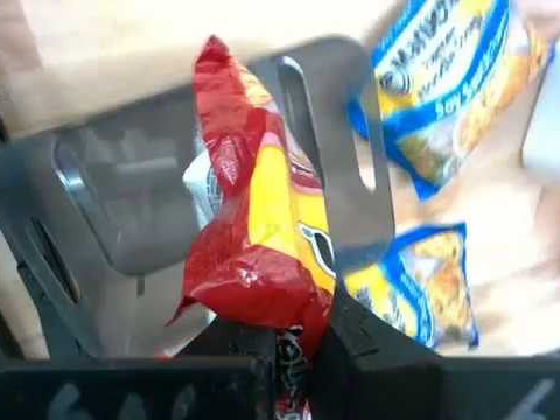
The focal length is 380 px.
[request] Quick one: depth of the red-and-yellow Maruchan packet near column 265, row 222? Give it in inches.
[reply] approx. 3.0 inches
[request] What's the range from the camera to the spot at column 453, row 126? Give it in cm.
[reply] approx. 27.5 centimeters
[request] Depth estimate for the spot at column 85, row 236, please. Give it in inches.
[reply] approx. 9.9 inches
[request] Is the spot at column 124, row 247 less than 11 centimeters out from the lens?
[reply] nope
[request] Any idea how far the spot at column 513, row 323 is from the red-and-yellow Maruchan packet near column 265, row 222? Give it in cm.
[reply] approx. 46.4 centimeters
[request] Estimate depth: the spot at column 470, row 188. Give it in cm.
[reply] approx. 34.8 centimeters
